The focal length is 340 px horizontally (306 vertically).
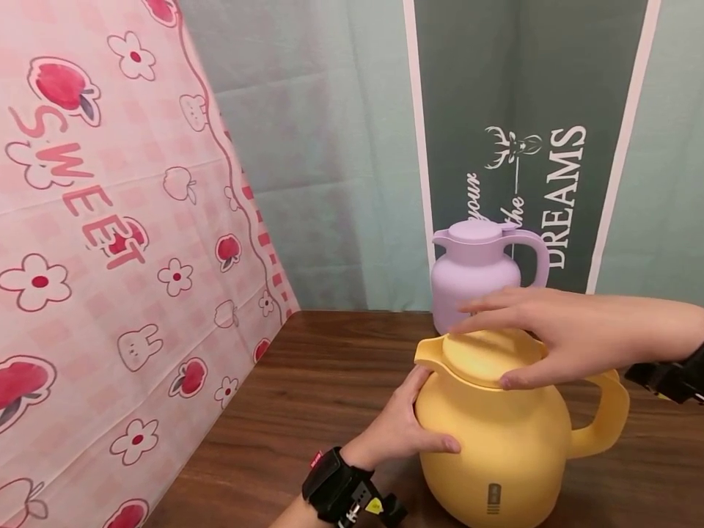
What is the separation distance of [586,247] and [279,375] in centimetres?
64.2

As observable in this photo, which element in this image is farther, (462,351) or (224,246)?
(224,246)

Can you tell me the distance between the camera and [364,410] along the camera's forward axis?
55.7 cm

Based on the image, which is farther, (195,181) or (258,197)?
(258,197)

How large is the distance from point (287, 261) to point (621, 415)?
648mm

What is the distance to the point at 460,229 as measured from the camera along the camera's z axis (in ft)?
1.900

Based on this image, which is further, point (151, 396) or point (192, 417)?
point (192, 417)

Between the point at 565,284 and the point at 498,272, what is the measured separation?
0.206 m

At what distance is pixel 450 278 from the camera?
1.930 ft

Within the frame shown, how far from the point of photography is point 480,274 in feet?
1.864

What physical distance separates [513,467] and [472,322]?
0.150 m

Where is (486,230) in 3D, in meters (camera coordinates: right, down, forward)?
(0.230, -0.064, 0.566)

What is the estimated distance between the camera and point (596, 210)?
57.5 centimetres

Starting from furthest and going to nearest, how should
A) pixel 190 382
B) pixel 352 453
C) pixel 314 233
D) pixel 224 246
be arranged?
pixel 314 233 → pixel 224 246 → pixel 190 382 → pixel 352 453

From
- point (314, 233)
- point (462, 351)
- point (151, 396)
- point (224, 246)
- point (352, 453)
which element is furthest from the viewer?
point (314, 233)

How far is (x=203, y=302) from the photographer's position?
59.0cm

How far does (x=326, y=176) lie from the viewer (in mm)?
640

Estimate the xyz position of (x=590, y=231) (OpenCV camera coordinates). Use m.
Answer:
(0.433, -0.066, 0.594)

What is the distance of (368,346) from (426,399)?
0.354m

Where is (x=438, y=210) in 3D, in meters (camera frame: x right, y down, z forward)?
(0.171, -0.116, 0.658)

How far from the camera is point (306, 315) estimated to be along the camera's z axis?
0.846 metres

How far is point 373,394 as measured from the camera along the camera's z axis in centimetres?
58.3

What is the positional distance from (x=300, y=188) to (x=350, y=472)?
0.521m
